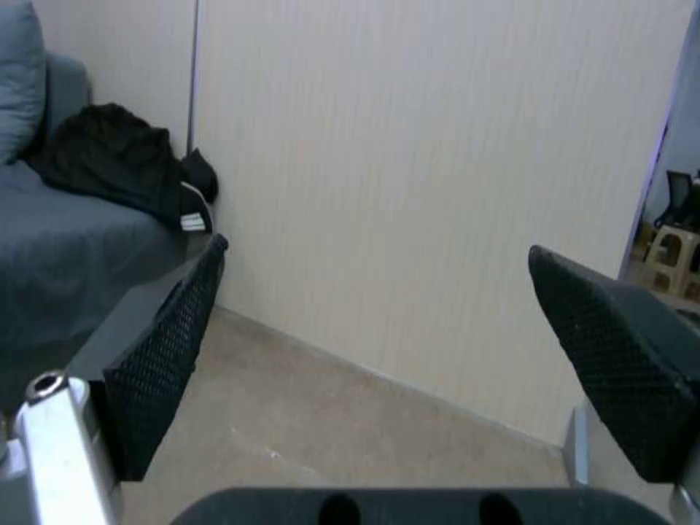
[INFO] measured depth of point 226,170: 117.5 cm.
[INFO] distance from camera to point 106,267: 81.2 cm.
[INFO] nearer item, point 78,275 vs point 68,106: Point 78,275.
